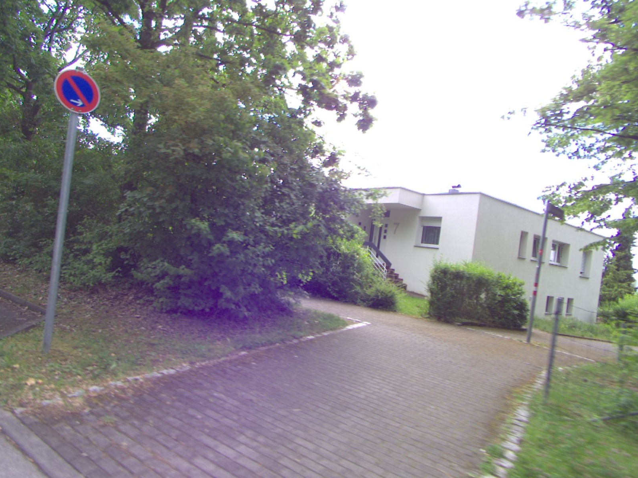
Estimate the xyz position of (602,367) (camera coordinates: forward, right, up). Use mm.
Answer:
(6899, 4851, -2127)

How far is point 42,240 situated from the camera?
7953 millimetres

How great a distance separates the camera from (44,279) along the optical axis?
23.9ft

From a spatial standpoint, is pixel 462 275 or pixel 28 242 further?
pixel 462 275

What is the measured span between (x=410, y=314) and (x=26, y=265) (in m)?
8.89

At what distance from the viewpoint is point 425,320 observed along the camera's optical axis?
9352 mm

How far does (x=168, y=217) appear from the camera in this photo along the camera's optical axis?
6.55m

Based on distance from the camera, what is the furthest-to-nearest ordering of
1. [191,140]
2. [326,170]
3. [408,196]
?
[408,196] → [326,170] → [191,140]

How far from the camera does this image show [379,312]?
32.0 feet

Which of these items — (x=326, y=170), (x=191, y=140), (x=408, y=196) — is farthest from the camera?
(x=408, y=196)

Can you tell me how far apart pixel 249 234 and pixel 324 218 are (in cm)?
186

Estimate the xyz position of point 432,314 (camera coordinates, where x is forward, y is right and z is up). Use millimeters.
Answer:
(9917, 2831, -1810)

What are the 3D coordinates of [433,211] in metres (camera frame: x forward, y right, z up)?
(16.27, 4.67, 1.07)

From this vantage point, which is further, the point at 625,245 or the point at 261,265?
the point at 625,245

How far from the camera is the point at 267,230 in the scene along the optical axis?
18.3 feet

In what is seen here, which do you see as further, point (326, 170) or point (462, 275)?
point (462, 275)

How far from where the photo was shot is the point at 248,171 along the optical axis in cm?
563

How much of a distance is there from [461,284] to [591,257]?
53.8ft

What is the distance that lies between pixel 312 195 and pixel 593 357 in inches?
278

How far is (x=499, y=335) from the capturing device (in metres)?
8.79

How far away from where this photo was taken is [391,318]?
8952 mm

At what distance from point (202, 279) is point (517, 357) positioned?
5.56 metres

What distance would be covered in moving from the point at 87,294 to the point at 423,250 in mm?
12959
